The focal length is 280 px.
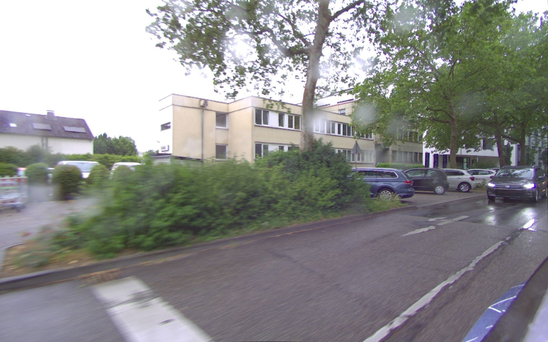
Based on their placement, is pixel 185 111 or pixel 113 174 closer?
pixel 113 174

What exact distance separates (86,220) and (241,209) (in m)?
3.18

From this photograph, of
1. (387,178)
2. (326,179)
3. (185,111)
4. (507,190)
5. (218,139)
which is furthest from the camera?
(218,139)

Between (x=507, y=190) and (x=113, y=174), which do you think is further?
(x=507, y=190)

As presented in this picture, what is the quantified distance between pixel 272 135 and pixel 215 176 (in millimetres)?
18041

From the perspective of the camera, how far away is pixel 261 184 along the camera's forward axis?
291 inches

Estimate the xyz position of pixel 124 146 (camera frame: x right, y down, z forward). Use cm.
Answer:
(-3797, -539, 7365)

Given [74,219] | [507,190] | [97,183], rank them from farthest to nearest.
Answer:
[507,190]
[97,183]
[74,219]

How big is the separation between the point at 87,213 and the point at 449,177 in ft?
56.6

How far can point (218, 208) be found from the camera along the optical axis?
20.4 feet

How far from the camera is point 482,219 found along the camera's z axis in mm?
8021

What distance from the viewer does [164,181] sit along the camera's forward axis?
5412 mm

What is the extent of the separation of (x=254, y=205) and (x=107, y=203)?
10.1ft

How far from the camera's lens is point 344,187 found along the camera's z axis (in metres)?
9.18

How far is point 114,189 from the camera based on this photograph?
5591 mm

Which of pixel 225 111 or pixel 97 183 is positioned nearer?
pixel 97 183

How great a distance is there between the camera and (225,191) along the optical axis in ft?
21.7

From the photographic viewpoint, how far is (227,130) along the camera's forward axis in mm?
25863

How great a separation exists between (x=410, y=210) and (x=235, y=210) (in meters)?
6.99

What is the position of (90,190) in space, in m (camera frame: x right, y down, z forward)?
(-3.68, 0.45, 5.81)

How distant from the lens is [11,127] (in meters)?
41.0

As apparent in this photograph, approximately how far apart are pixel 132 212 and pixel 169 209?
0.60 m

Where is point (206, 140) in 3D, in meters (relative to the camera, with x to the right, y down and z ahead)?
(-5.53, -2.26, 24.45)
